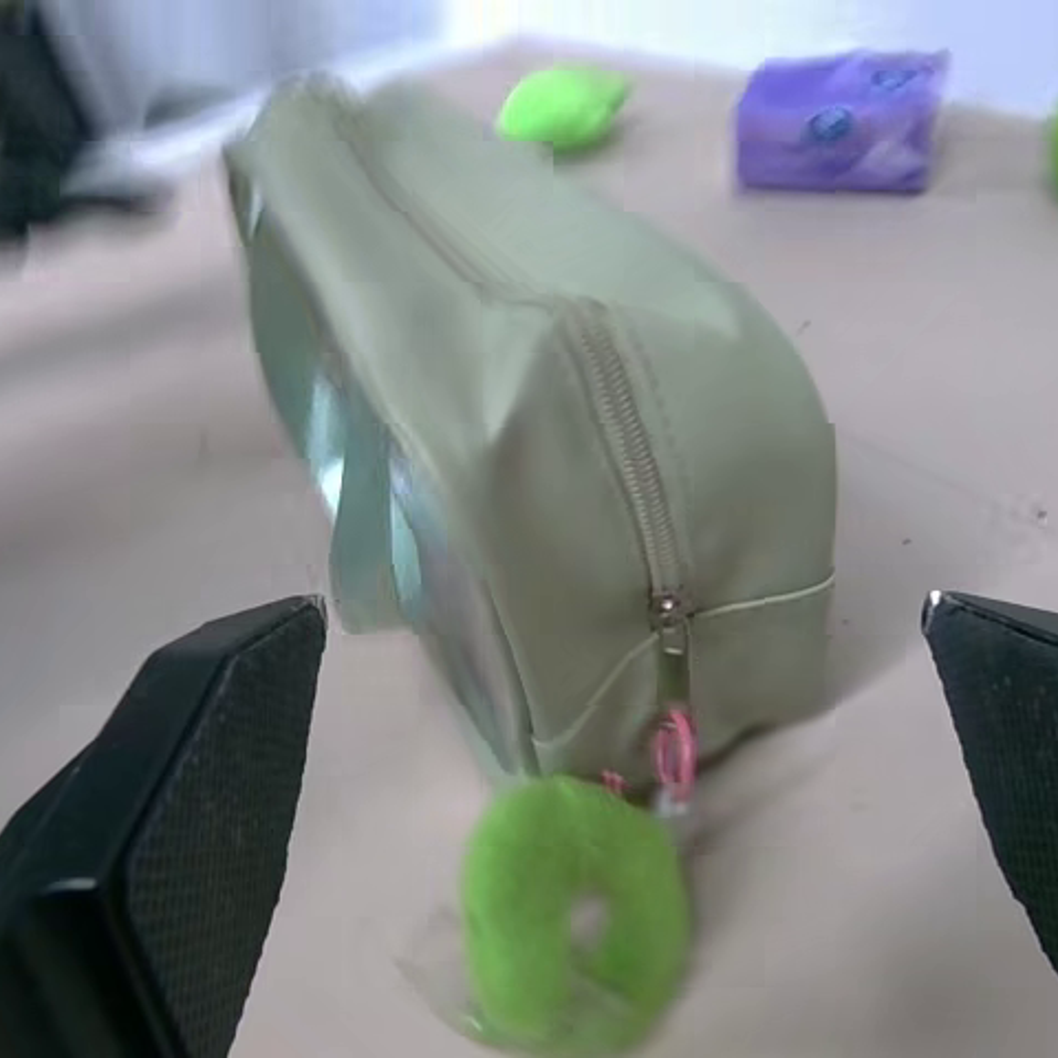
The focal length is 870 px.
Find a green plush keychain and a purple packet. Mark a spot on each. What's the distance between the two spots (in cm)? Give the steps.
Green plush keychain: at (565, 109), depth ≈ 62.7 cm
Purple packet: at (840, 122), depth ≈ 51.0 cm
Offset in the image plane ≈ 17.3 cm
Depth offset = 62.7 - 51.0 = 11.7 cm
Distance = sqrt(offset in the image plane^2 + depth offset^2) = sqrt(17.3^2 + 11.7^2) = 20.9 cm
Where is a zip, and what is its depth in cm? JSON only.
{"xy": [605, 369], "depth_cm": 17.6}
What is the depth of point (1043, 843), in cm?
7.9
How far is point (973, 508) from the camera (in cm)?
31.3
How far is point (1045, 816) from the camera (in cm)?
7.9
